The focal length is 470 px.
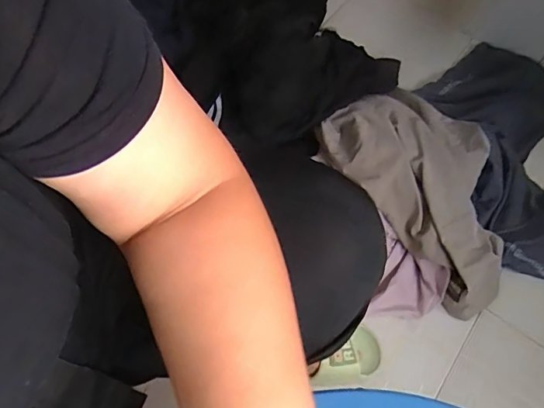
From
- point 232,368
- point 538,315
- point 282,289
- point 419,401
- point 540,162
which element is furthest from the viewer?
point 540,162

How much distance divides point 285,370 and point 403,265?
25.04 inches

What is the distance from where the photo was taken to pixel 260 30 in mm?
968

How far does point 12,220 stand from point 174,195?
0.279 ft

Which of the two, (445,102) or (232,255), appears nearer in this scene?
(232,255)

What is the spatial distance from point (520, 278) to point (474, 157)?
9.53 inches

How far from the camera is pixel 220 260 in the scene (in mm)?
256

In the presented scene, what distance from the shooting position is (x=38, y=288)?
0.221 meters

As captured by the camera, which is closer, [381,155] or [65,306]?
[65,306]

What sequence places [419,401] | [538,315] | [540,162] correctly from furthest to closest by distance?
[540,162]
[538,315]
[419,401]

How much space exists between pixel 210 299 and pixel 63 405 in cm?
14.2

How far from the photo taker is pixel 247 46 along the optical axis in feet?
3.259

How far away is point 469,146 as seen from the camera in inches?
33.58

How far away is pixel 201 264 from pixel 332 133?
0.695m

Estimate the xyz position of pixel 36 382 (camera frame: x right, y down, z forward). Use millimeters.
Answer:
(-117, 89, 234)

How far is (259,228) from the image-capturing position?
284 millimetres

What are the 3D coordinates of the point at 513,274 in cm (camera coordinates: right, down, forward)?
(44.2, 13.0, 86.4)

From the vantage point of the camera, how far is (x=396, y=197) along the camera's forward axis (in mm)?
847

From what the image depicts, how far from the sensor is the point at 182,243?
0.257 metres

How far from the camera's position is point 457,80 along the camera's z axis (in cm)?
102.6

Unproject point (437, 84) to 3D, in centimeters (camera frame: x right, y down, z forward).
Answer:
(35.2, -25.4, 100.6)

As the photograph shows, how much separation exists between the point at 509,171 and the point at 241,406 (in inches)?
33.46

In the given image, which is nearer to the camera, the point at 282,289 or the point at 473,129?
the point at 282,289
